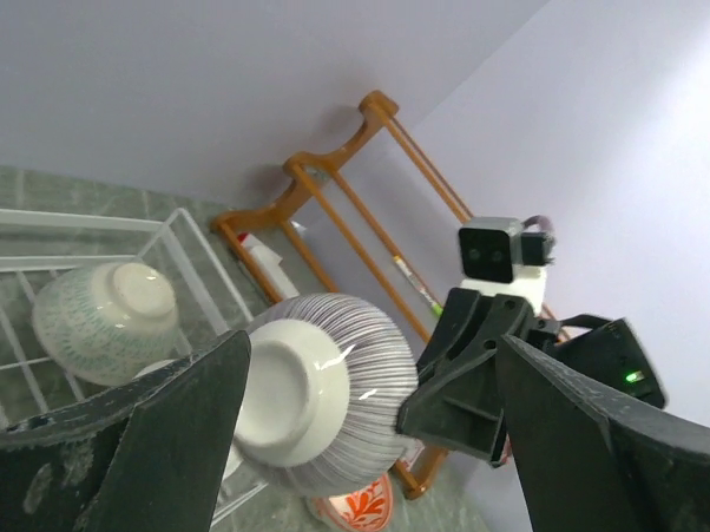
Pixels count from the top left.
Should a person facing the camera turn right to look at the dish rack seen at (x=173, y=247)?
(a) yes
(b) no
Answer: (a)
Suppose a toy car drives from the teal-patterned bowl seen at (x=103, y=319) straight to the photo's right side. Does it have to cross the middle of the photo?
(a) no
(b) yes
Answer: (b)
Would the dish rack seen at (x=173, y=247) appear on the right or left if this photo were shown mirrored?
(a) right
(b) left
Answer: (a)
